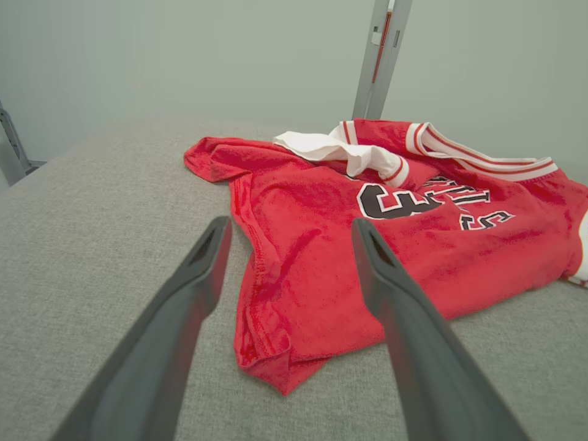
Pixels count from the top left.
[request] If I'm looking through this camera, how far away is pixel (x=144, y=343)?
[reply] Looks like 6.4 centimeters.
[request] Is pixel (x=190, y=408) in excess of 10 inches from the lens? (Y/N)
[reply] N
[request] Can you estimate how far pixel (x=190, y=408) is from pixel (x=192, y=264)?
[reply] That's roughly 12.5 centimeters.
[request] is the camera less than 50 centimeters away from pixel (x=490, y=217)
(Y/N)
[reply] Y
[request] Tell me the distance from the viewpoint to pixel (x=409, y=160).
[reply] Roughly 32.1 centimeters.
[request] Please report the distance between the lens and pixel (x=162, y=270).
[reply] I'd estimate 22.1 centimeters.
